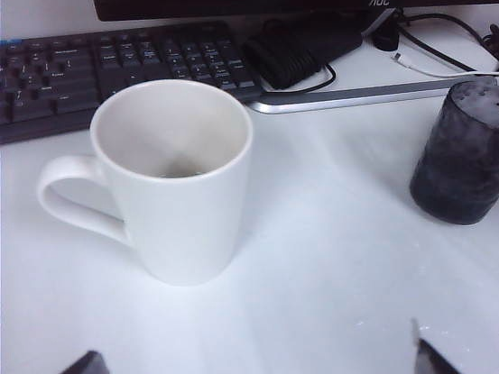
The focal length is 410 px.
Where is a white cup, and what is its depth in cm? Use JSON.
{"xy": [176, 180], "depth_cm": 20.0}
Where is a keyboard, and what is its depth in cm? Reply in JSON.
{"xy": [118, 68], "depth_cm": 39.7}
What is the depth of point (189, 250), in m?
0.255
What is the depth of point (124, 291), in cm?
28.7
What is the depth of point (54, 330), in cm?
26.4
